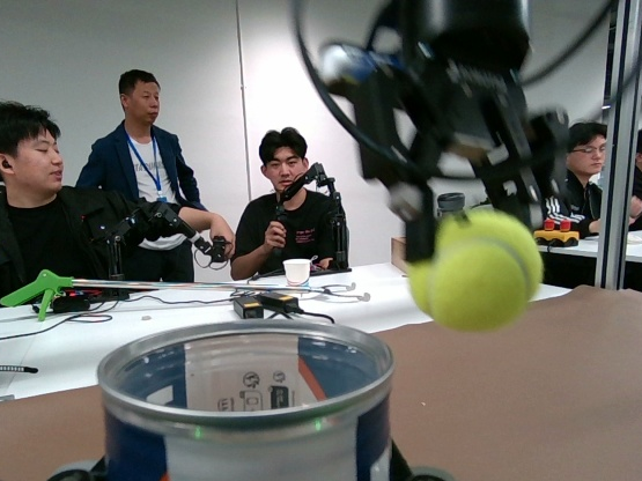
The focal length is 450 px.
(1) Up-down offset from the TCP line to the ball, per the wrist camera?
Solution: 6.2cm up
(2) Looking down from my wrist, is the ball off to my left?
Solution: No
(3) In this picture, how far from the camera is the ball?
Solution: 25.0cm
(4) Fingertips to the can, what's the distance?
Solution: 8.5cm
